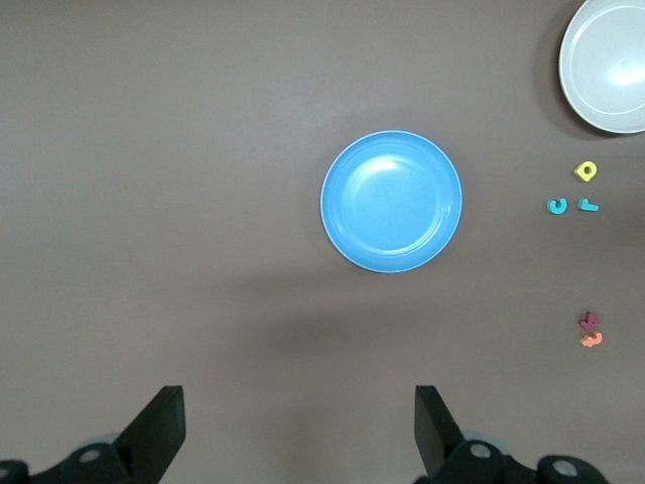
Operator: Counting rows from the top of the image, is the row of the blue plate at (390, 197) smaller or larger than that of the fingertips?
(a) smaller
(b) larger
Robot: a
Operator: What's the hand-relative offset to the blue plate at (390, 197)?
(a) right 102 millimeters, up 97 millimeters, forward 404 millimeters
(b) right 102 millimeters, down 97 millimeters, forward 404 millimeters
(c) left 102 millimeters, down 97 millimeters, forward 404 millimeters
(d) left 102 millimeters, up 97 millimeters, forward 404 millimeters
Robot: a
